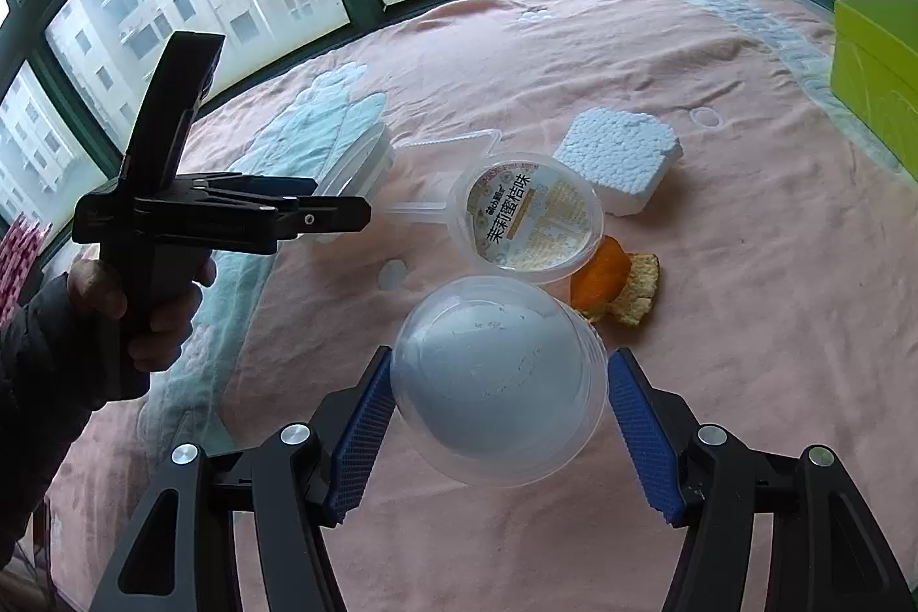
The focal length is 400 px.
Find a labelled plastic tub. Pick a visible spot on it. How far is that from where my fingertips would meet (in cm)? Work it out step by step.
Where the fingertips would meet: at (507, 362), depth ≈ 12.9 cm
Labelled plastic tub: at (530, 221), depth ≈ 17.9 cm
Ahead = object depth - fingertip depth = 17.9 - 12.9 = 5.0 cm
Right of the fingertips ≈ 1.1 cm
Down from the fingertips ≈ -5.0 cm
Straight-line distance = √(ahead² + right² + down²) = √(5.0² + 1.1² + (-5.0)²) = 7.2 cm
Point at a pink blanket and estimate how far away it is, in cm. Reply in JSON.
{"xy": [762, 287], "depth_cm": 16.5}
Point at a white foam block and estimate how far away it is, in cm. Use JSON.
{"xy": [622, 155], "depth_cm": 20.4}
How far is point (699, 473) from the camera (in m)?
0.06
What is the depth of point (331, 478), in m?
0.06
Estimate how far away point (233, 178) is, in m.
0.22
